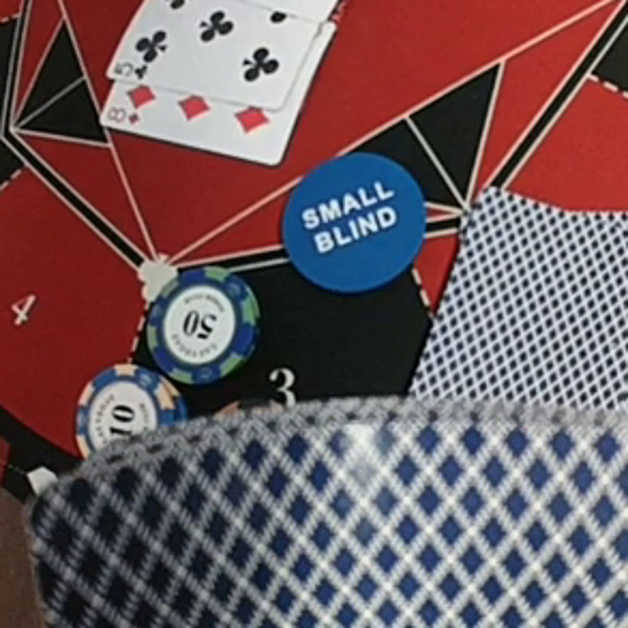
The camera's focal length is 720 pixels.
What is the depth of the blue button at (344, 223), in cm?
24.2
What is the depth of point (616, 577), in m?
0.063
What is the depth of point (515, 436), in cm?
6.2
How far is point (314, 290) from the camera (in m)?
0.237
